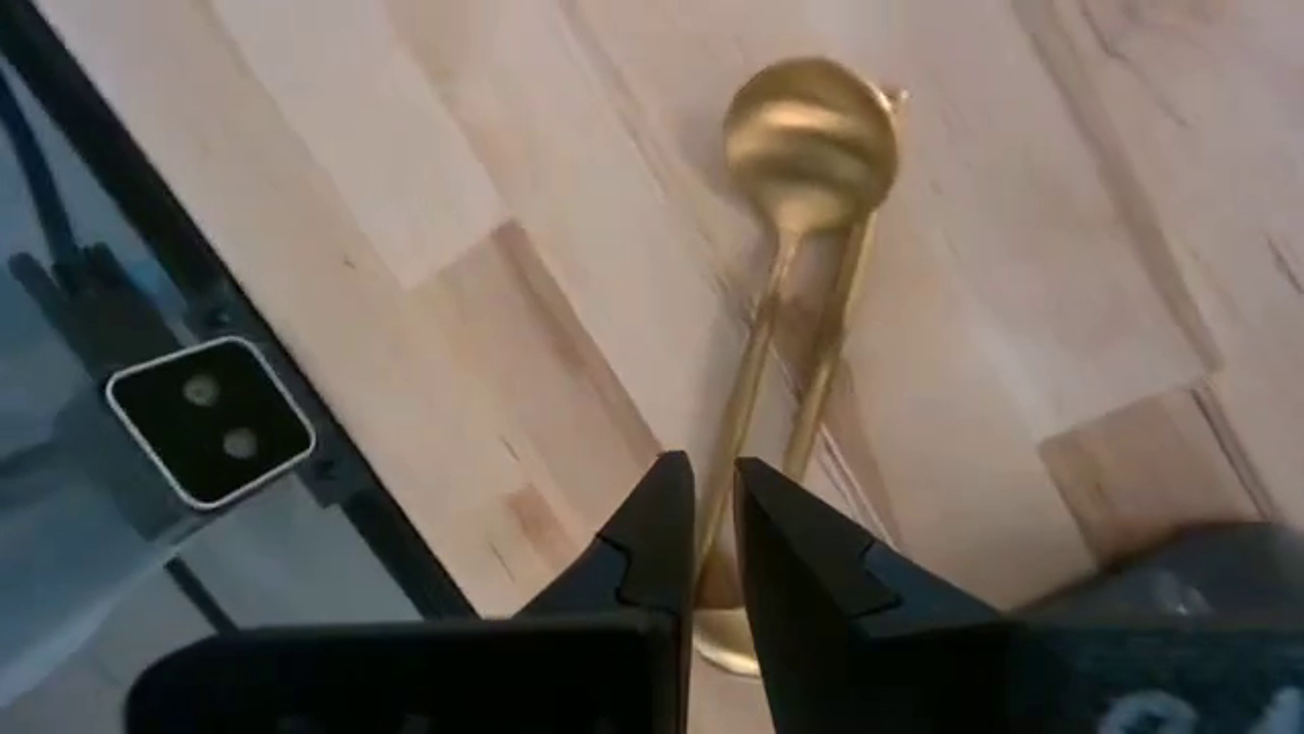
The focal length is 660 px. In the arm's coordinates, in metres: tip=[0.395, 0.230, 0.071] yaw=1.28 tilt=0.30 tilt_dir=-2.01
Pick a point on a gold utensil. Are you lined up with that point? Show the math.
Gold utensil: pixel (811, 119)
Where the gripper would land: (786, 357)
Error right in the image ≈ 0.004 m
Error up in the image ≈ 0.059 m
Image right, in the arm's axes = (cos(yaw), sin(yaw)) = (cos(1.28), sin(1.28)) = (0.287, 0.958)
Image up, in the arm's axes = (-sin(yaw), cos(yaw)) = (-0.958, 0.287)
Move = error right × image right + error up × image up = 0.004 × (0.287, 0.958) + 0.059 × (-0.958, 0.287) = (-0.055, 0.021) m
New position = tip + move = (0.395, 0.230) + (-0.055, 0.021) = (0.340, 0.251) m
Distance to move = √((-0.055)² + 0.021²) = 0.059 m
Lined up (within 0.02 m)? 0.059 ≥ 0.02, so no
